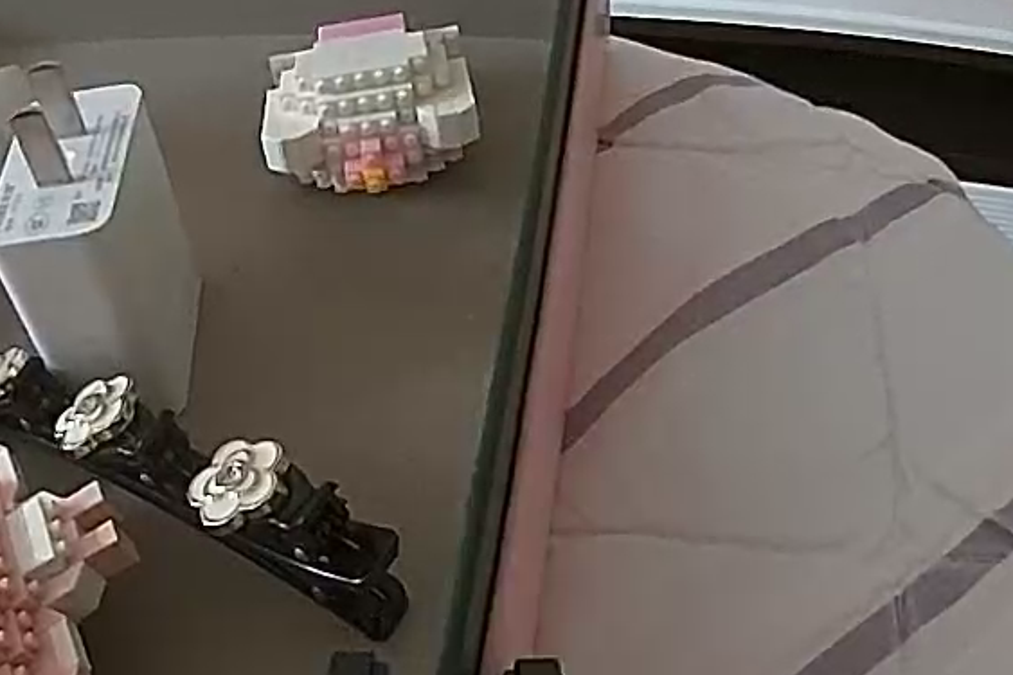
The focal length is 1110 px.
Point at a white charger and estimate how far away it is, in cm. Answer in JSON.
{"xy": [81, 234], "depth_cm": 16.4}
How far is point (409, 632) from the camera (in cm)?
16.6
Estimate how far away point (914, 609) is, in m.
0.163
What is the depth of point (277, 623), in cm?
16.9
